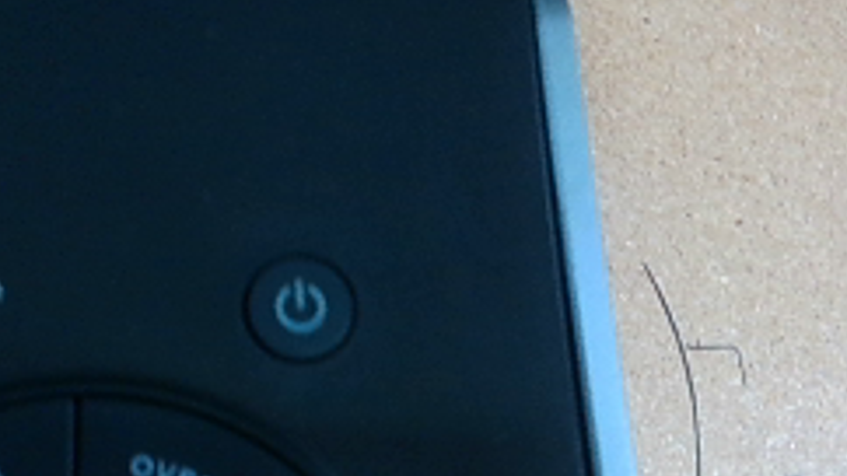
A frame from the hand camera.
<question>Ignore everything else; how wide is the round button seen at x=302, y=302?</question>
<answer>approx. 1.1 cm</answer>
